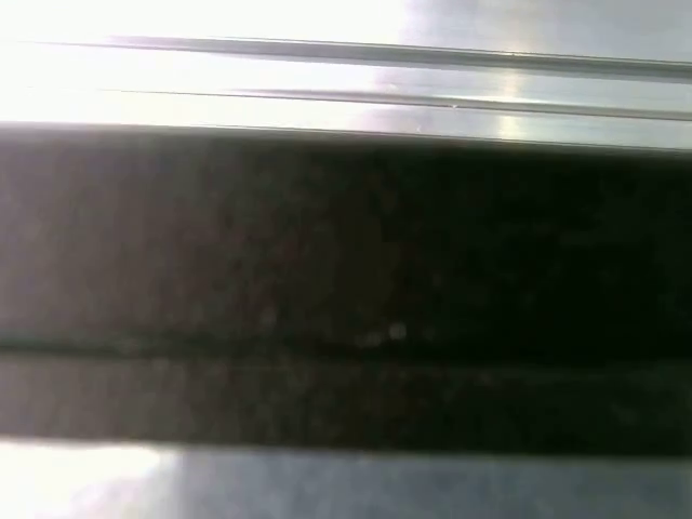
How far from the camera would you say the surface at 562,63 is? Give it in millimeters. 187 millimeters.
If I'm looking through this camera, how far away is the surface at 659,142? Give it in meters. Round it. 0.18 meters.
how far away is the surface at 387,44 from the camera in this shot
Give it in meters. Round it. 0.19 meters.
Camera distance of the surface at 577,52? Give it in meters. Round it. 0.19 meters.
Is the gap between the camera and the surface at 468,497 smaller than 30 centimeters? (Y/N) Y.
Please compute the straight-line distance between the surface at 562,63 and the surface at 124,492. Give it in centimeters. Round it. 25 centimeters.
